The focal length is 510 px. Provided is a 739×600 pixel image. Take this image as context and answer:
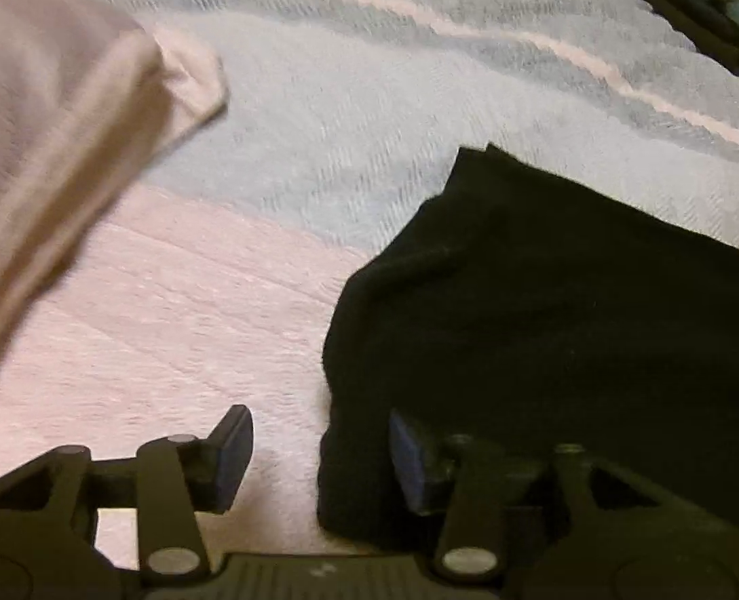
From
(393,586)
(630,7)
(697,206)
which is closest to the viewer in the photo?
(393,586)

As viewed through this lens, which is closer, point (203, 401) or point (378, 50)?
point (203, 401)

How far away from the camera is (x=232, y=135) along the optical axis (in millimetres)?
327

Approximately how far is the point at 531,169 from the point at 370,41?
191mm

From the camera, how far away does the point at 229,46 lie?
37.9cm

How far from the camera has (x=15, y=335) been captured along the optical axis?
25.1 centimetres

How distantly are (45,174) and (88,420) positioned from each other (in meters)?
0.143

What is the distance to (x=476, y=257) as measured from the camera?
24.7 centimetres

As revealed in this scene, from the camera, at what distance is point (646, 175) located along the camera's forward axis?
12.91 inches

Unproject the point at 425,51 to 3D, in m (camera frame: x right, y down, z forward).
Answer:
(0.048, -0.202, 0.379)

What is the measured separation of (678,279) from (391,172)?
7.51 inches

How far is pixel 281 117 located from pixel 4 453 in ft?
0.910

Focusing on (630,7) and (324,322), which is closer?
(324,322)

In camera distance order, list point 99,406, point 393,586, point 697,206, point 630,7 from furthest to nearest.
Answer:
point 630,7 → point 697,206 → point 99,406 → point 393,586

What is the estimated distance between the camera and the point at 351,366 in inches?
8.61

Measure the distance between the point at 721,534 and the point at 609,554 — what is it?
0.84 inches

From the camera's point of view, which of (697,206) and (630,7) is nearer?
(697,206)

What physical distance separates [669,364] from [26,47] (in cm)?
41.8

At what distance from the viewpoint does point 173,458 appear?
0.092 m

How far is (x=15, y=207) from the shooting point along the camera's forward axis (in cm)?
23.2

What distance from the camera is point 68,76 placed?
0.250 meters

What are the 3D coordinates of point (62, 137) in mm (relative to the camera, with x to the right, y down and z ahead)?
(-177, -97, 249)

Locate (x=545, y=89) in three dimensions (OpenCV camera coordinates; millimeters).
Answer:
(141, -167, 365)
